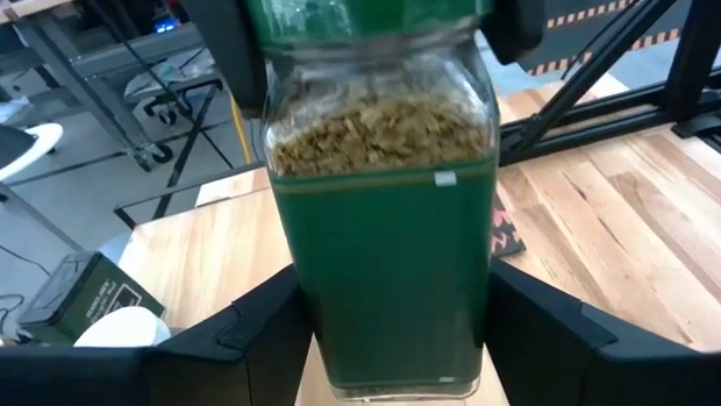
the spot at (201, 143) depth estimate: 2.509 m
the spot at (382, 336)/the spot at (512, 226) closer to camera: the spot at (382, 336)
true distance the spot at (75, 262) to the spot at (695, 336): 0.516 m
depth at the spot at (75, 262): 0.266 m
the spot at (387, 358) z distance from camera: 0.093 m
